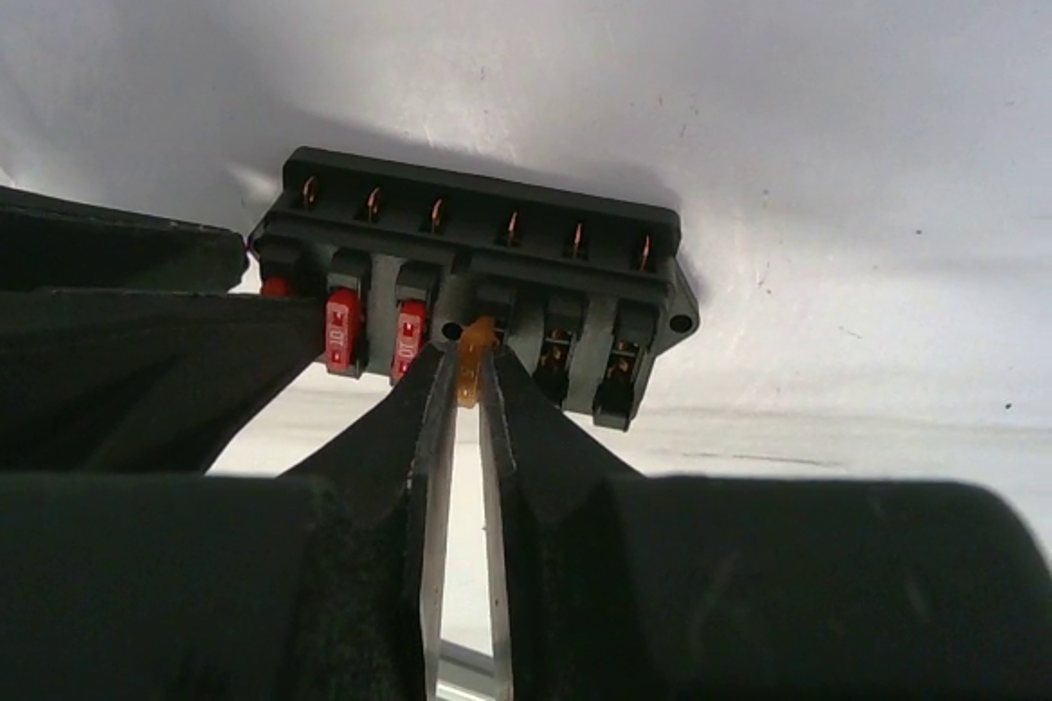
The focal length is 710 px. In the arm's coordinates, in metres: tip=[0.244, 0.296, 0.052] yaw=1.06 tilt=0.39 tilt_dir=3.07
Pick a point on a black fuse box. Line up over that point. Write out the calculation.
Black fuse box: pixel (577, 278)
Where the gripper would land: (465, 325)
Offset right in the picture ≈ 0.024 m
Offset up in the picture ≈ 0.012 m
Picture right, in the arm's axes = (cos(yaw), sin(yaw)) = (cos(1.06), sin(1.06)) = (0.489, 0.872)
Picture up, in the arm's axes = (-sin(yaw), cos(yaw)) = (-0.872, 0.489)
Move = offset right × picture right + offset up × picture up = 0.024 × (0.489, 0.872) + 0.012 × (-0.872, 0.489) = (0.001, 0.027) m
Target = tip + move = (0.244, 0.296) + (0.001, 0.027) = (0.245, 0.323) m
Length of the move = √(0.001² + 0.027²) = 0.027 m
Lined up to begin with (within 0.02 m)? 0.027 ≥ 0.02, so no
